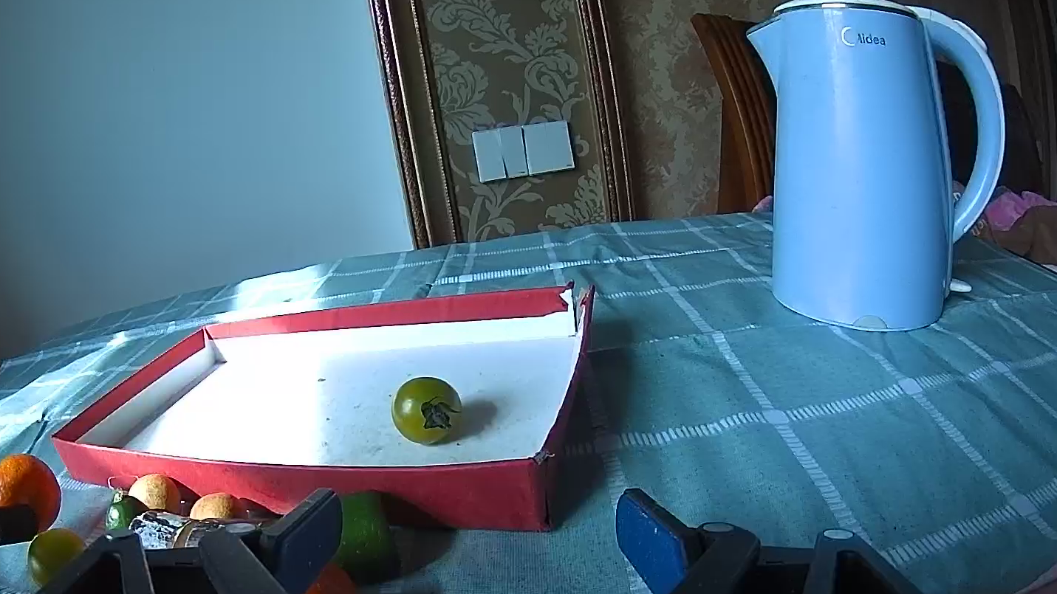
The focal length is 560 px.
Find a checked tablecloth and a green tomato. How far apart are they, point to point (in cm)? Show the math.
Checked tablecloth: at (818, 419), depth: about 23.9 cm
Green tomato: at (426, 409), depth: about 26.3 cm
Gap in the image plane: about 19.5 cm
Depth gap = 26.3 - 23.9 = 2.4 cm
Distance = sqrt(gap in the image plane^2 + depth gap^2) = sqrt(19.5^2 + 2.4^2) = 19.6 cm
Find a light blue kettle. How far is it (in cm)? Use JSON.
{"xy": [862, 168], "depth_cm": 28.3}
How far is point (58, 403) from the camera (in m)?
0.430
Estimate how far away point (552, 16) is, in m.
0.834
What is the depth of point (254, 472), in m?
0.224
